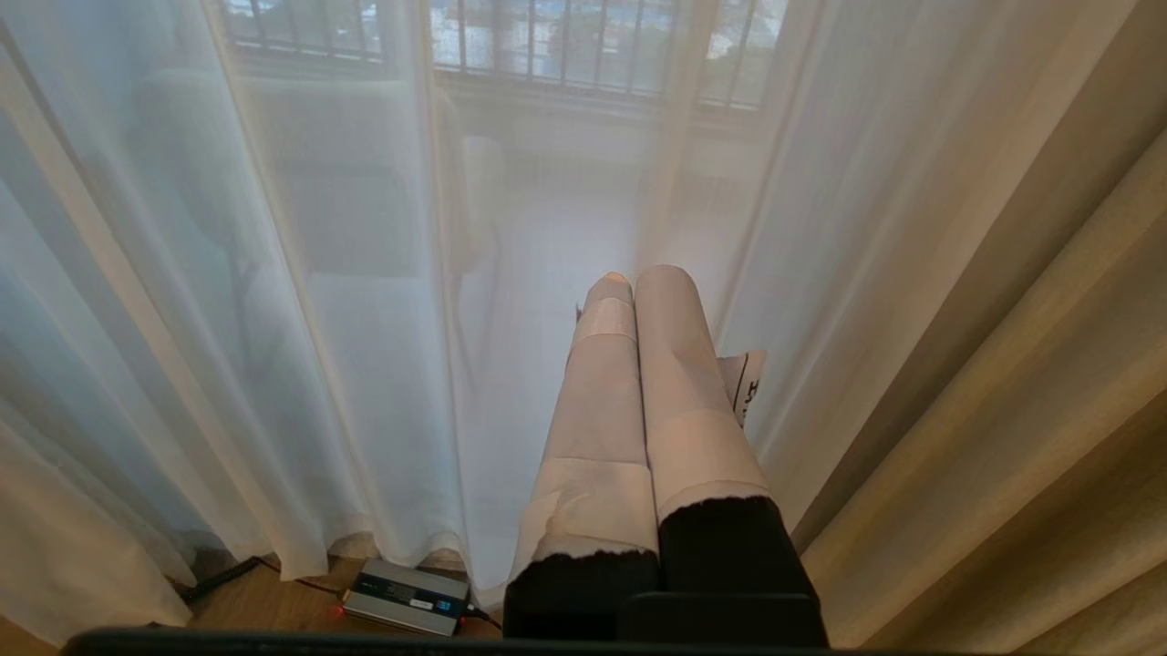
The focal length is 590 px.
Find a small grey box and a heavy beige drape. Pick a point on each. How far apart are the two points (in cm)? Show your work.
Small grey box: at (407, 597), depth ≈ 110.0 cm
Heavy beige drape: at (1049, 364), depth ≈ 47.0 cm
Difference across the image ≈ 85.9 cm
Depth difference = 110.0 - 47.0 = 63.0 cm
Distance = √(difference across the image² + depth difference²) = √(85.9² + 63.0²) = 106.5 cm
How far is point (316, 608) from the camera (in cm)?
109.4
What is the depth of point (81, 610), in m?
0.97
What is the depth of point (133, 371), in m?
0.72
